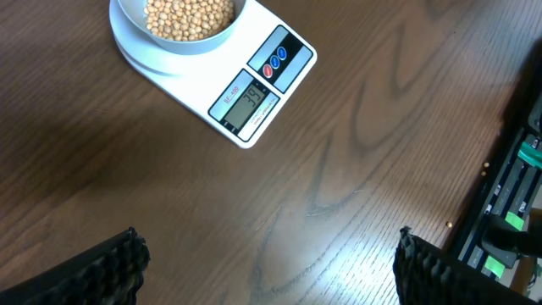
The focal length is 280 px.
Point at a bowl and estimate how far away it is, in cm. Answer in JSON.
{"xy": [198, 47], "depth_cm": 26.2}
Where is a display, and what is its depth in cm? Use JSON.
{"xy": [251, 98], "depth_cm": 31.3}
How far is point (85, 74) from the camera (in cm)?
30.6
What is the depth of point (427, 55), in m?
0.382
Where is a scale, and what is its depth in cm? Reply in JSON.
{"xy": [234, 83], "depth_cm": 30.9}
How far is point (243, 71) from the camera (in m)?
0.313
